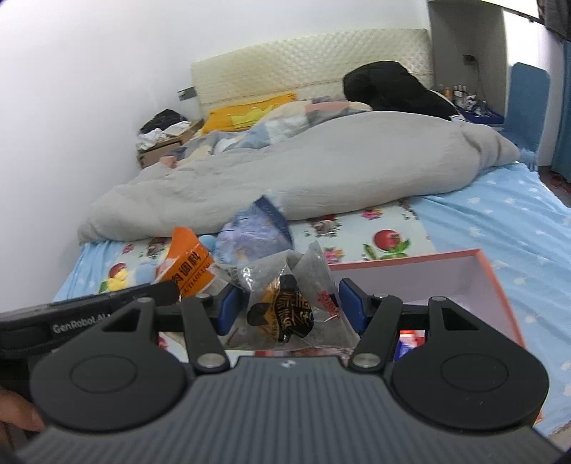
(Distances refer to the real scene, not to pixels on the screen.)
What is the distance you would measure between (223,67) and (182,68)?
0.417 metres

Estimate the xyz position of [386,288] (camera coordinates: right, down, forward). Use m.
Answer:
(0.167, 0.118, 0.428)

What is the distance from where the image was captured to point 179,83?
1875 mm

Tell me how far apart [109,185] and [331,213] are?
5.000 feet

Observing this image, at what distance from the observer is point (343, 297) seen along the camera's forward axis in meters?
0.119

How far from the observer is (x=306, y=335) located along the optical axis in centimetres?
12.5

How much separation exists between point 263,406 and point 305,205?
64.8 cm

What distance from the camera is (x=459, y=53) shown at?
4.606 ft

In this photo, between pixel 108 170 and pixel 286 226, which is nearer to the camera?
pixel 286 226

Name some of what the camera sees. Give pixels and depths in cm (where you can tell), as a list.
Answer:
- pink box (470, 277): 38.4 cm
- crinkly clear pouch (291, 307)

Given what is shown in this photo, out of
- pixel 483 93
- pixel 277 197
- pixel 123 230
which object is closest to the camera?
pixel 277 197

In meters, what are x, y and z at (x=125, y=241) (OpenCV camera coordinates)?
(-0.576, 0.075, 0.801)

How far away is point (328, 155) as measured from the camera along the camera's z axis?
79.7 centimetres

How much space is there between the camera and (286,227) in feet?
1.828

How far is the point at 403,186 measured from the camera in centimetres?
65.7

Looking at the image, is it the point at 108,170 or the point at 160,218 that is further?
the point at 108,170

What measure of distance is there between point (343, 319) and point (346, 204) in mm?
569

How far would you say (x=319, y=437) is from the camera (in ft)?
0.112
